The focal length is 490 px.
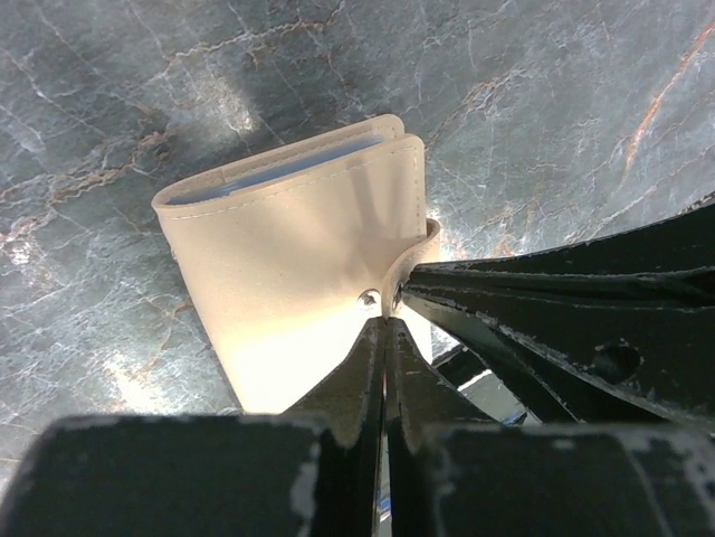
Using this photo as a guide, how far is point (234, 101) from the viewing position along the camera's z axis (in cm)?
12.9

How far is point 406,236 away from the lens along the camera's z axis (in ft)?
0.504

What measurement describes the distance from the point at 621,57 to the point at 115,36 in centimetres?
18.4

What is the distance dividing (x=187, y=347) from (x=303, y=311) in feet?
0.137

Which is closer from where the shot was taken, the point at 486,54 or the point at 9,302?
the point at 9,302

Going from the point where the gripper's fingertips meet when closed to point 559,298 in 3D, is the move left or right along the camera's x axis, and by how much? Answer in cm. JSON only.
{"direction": "right", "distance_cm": 3.7}

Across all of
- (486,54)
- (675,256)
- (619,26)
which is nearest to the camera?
(675,256)

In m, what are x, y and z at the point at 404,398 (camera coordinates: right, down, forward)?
(0.009, 0.023, 0.085)

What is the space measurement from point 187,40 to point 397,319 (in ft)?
0.297

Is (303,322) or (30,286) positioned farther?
(303,322)

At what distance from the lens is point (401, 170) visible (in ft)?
0.468

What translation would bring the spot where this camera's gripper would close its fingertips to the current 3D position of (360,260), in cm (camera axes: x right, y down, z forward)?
(-0.8, -2.2, 0.1)

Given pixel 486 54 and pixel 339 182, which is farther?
pixel 486 54

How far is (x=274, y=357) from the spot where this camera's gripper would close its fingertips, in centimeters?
3.9

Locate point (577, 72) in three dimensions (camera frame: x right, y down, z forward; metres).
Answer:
(0.086, -0.077, 0.183)

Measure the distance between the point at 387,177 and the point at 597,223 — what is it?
0.156m

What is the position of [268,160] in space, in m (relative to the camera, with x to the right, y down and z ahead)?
(-0.025, -0.031, 0.140)

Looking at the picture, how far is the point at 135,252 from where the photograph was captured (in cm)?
13.8

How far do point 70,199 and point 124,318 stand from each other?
0.039m

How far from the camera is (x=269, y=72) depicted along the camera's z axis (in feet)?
0.425

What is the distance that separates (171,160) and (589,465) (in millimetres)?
125

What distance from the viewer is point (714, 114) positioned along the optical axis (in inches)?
9.75

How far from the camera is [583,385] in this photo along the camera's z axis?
11.1 centimetres

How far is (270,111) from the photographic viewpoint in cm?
13.5

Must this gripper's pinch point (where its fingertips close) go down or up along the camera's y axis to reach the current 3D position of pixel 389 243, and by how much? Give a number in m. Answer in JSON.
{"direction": "up", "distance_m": 0.027}

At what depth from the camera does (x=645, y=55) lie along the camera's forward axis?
0.197m

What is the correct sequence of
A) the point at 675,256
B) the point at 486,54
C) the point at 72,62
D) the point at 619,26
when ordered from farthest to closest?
the point at 619,26 → the point at 486,54 → the point at 72,62 → the point at 675,256
